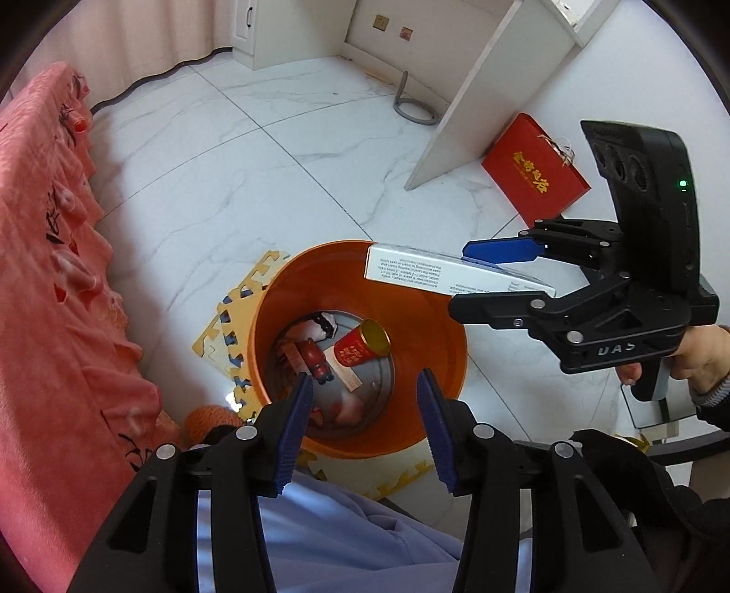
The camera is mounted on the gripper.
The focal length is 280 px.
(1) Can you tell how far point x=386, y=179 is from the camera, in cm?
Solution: About 80.1 centimeters
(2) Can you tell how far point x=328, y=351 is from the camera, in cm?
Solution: About 50.2 centimeters
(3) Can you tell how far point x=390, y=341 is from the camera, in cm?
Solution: About 47.0 centimeters
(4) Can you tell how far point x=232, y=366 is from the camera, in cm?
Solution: About 52.4 centimeters
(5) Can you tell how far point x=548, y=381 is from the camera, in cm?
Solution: About 72.0 centimeters
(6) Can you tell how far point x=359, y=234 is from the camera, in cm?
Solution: About 71.6 centimeters
